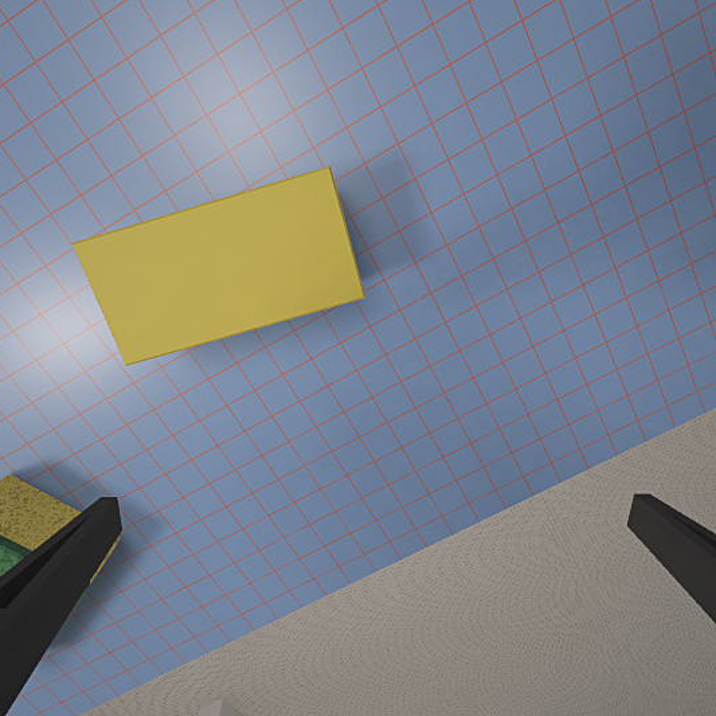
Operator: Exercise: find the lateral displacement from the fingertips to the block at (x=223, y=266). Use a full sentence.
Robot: For the fingers to line up with the block at (x=223, y=266), the hand should shift 4.8 centimetres left.
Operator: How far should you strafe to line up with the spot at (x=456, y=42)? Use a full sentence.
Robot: The left/right displacement of the spot at (x=456, y=42) relative to the tool tip is 4.5 centimetres right.
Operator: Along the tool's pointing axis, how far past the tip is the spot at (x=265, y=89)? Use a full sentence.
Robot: Depth-wise, along the approach, the spot at (x=265, y=89) lies in front of the fingers by 13.1 centimetres.
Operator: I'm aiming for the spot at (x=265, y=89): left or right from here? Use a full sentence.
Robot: To reach the spot at (x=265, y=89), the hand has to go left.
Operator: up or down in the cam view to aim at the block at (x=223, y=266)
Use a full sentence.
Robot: In the camera picture, the vertical way to aim at the block at (x=223, y=266) is up.
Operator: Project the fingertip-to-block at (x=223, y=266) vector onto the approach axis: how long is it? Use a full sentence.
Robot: Measured along the approach axis, the fingertips are short of the block at (x=223, y=266) by 8.0 centimetres.
